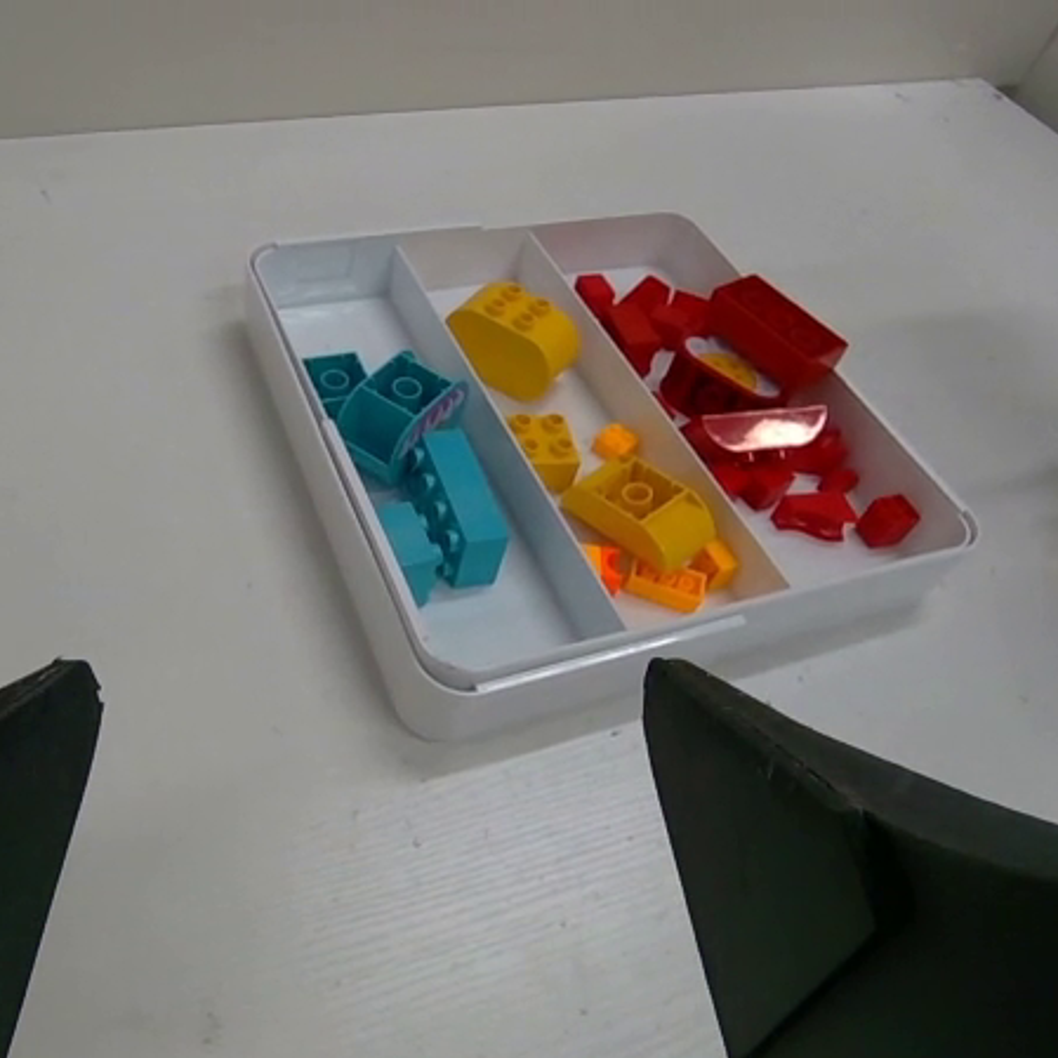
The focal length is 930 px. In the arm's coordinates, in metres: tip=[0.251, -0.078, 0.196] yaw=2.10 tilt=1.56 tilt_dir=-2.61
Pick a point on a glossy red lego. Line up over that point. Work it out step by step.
Glossy red lego: at (752, 316)
Spot straight below the gripper: (316, 989)
Error right in the image ≈ 0.195 m
Error up in the image ≈ 0.300 m
Image right, in the arm's axes = (cos(yaw), sin(yaw)) = (cos(2.10), sin(2.10)) = (-0.505, 0.863)
Image up, in the arm's axes = (-sin(yaw), cos(yaw)) = (-0.863, -0.505)
Move = error right × image right + error up × image up = 0.195 × (-0.505, 0.863) + 0.300 × (-0.863, -0.505) = (-0.357, 0.017) m
Target = tip + move = (0.251, -0.078) + (-0.357, 0.017) = (-0.106, -0.061) m
Length of the move = √((-0.357)² + 0.017²) = 0.357 m
Lined up to begin with (within 0.02 m)? 0.357 ≥ 0.02, so no
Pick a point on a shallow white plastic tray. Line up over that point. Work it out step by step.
Shallow white plastic tray: at (531, 672)
Spot straight below the gripper: (316, 989)
Error right in the image ≈ 0.070 m
Error up in the image ≈ 0.098 m
Image right, in the arm's axes = (cos(yaw), sin(yaw)) = (cos(2.10), sin(2.10)) = (-0.505, 0.863)
Image up, in the arm's axes = (-sin(yaw), cos(yaw)) = (-0.863, -0.505)
Move = error right × image right + error up × image up = 0.070 × (-0.505, 0.863) + 0.098 × (-0.863, -0.505) = (-0.120, 0.011) m
Target = tip + move = (0.251, -0.078) + (-0.120, 0.011) = (0.131, -0.067) m
Length of the move = √((-0.120)² + 0.011²) = 0.121 m
Lined up to begin with (within 0.02 m)? 0.121 ≥ 0.02, so no
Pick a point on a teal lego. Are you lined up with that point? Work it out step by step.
Teal lego: at (448, 488)
Spot straight below the gripper: (316, 989)
Error right in the image ≈ 0.043 m
Error up in the image ≈ 0.186 m
Image right, in the arm's axes = (cos(yaw), sin(yaw)) = (cos(2.10), sin(2.10)) = (-0.505, 0.863)
Image up, in the arm's axes = (-sin(yaw), cos(yaw)) = (-0.863, -0.505)
Move = error right × image right + error up × image up = 0.043 × (-0.505, 0.863) + 0.186 × (-0.863, -0.505) = (-0.182, -0.057) m
Target = tip + move = (0.251, -0.078) + (-0.182, -0.057) = (0.069, -0.135) m
Length of the move = √((-0.182)² + (-0.057)²) = 0.191 m
Lined up (within 0.02 m)? 0.191 ≥ 0.02, so no
